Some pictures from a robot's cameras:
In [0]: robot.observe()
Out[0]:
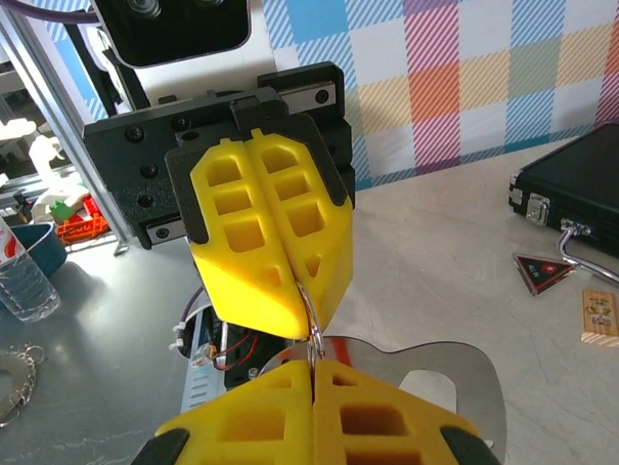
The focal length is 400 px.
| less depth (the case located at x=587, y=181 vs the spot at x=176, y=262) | the case located at x=587, y=181 |
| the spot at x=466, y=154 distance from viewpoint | 30.3 inches |
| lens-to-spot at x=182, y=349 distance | 19.3 inches |
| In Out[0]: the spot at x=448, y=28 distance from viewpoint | 25.3 inches |
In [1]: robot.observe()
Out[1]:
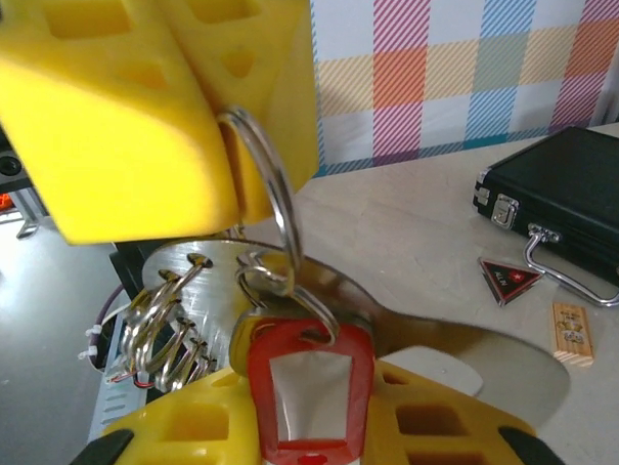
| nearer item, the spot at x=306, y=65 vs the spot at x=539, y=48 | the spot at x=306, y=65 |
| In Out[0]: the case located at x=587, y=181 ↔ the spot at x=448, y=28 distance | 13.0 inches |
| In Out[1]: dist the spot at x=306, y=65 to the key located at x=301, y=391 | 2.4 inches |
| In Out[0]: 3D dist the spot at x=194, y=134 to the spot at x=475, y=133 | 28.0 inches |
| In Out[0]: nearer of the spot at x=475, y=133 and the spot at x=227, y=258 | the spot at x=227, y=258 |
